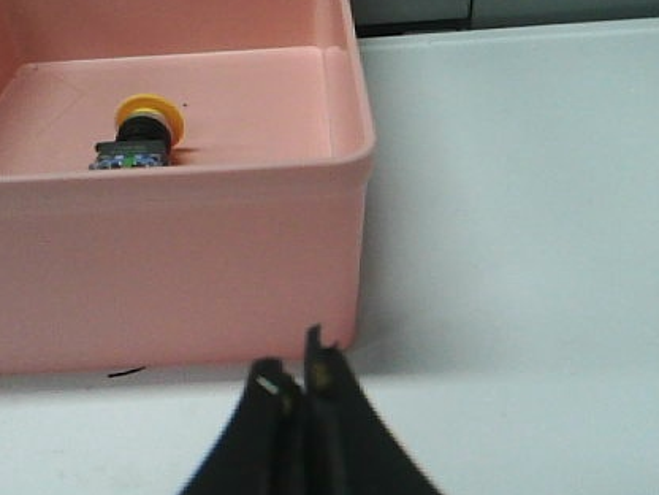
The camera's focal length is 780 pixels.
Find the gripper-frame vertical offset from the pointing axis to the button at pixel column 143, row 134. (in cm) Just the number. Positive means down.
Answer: 4.0
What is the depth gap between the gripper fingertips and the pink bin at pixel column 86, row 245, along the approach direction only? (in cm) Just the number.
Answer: 15.2
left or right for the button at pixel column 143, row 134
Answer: left
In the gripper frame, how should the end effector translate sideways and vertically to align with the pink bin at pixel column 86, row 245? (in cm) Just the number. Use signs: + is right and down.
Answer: -7.4, 3.9
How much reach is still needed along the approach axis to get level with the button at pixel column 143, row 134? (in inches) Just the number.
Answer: 11.8
